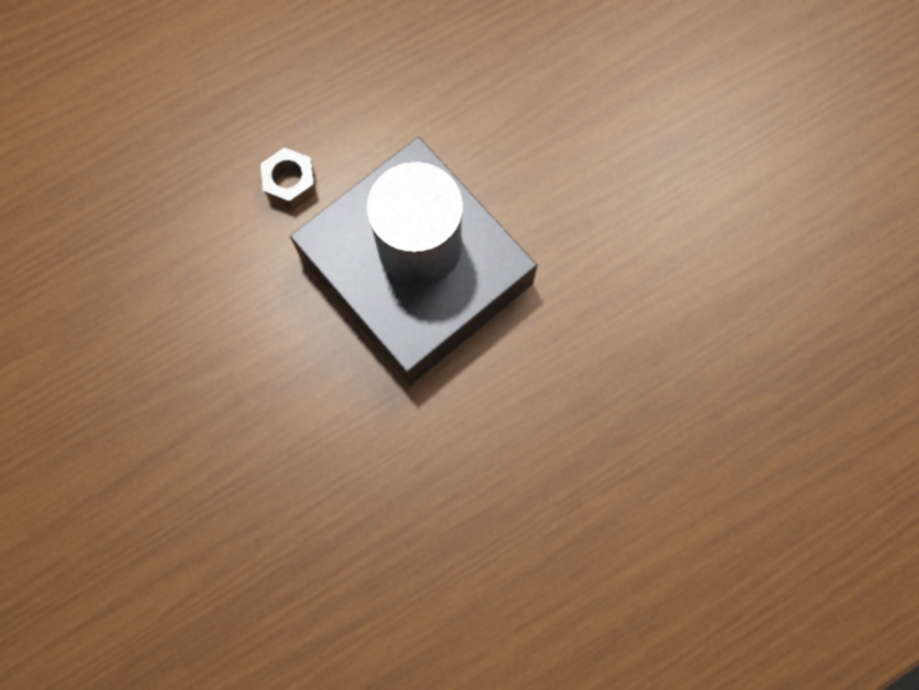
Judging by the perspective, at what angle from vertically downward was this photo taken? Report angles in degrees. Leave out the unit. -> 15
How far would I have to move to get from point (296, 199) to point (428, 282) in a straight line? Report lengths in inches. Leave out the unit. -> 3
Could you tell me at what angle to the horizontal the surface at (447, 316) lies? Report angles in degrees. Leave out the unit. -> 0
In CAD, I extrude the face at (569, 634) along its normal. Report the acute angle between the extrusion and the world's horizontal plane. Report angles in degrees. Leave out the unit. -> 90
